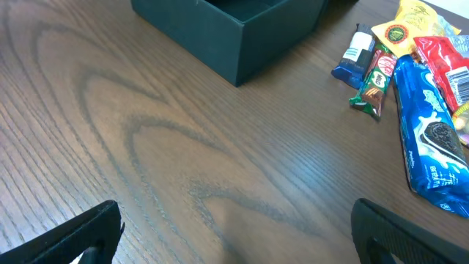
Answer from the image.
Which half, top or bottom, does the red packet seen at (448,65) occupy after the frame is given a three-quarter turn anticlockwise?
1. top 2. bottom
2. bottom

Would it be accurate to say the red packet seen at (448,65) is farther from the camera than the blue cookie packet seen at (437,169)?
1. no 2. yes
2. yes

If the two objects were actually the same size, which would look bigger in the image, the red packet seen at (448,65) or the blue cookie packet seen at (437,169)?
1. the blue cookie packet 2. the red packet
1. the blue cookie packet

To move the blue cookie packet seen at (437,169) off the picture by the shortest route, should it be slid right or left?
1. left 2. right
2. right

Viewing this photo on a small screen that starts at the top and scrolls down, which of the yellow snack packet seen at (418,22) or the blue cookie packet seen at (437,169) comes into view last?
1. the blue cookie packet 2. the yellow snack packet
1. the blue cookie packet

